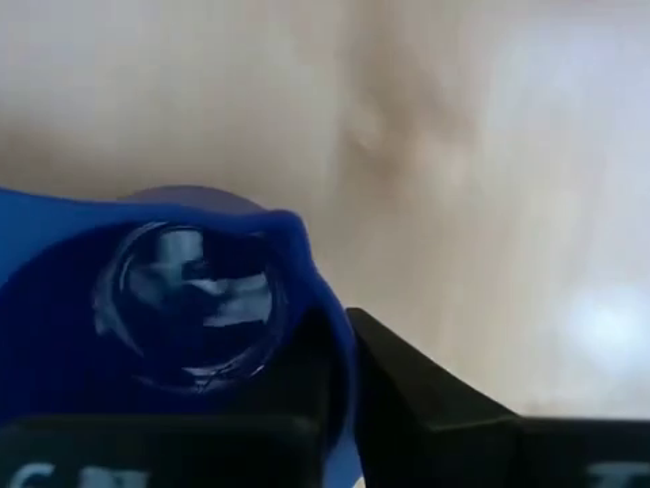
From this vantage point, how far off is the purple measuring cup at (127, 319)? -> 11.7 cm.
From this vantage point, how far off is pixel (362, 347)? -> 8.4 cm.
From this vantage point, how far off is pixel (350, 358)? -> 8.6 cm.
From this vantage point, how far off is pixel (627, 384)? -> 20.4 cm.
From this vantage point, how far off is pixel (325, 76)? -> 13.0 cm.
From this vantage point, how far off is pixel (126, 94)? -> 11.3 cm.
